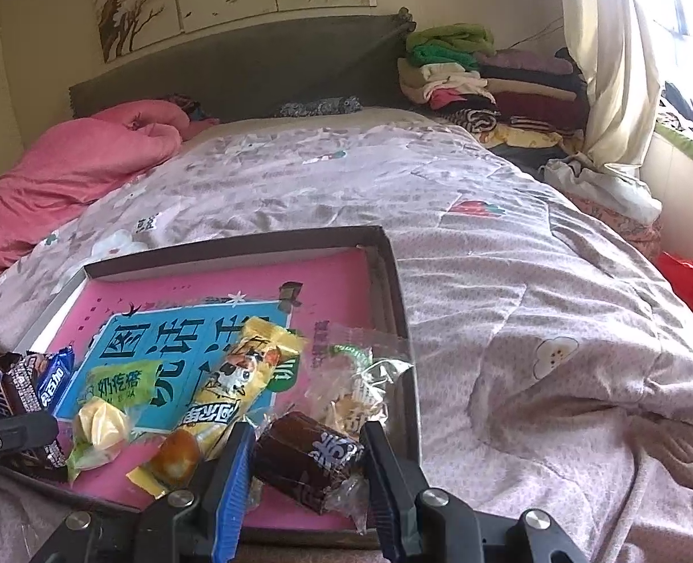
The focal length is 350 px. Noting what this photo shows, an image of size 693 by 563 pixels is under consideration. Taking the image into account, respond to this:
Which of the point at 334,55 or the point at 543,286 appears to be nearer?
the point at 543,286

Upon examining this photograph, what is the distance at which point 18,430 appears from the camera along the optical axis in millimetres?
101

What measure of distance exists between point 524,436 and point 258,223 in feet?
1.16

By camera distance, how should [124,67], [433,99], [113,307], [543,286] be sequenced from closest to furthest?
[543,286] → [113,307] → [433,99] → [124,67]

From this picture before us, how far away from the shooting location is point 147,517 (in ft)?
0.18

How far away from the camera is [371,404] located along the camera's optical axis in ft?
0.43

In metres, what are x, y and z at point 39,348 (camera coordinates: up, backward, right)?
(-0.046, -0.217, -0.269)

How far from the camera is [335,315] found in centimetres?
23.3

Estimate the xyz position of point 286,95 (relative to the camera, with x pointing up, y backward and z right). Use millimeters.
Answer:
(1048, -1735, -300)

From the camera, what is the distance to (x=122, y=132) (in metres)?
0.68

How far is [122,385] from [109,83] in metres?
2.42

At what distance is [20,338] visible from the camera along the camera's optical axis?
0.709 feet

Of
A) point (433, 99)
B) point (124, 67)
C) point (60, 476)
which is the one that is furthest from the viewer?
point (124, 67)

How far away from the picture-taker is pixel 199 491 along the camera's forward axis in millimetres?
71

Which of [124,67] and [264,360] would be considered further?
[124,67]

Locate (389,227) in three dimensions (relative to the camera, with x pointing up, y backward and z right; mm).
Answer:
(57, -365, 46)

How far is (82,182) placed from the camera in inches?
24.36

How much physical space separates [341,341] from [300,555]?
9.4 centimetres

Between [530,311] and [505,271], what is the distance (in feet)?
0.19

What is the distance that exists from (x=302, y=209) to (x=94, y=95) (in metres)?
2.28

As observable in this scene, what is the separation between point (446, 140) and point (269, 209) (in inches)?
22.43

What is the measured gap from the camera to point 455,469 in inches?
6.10
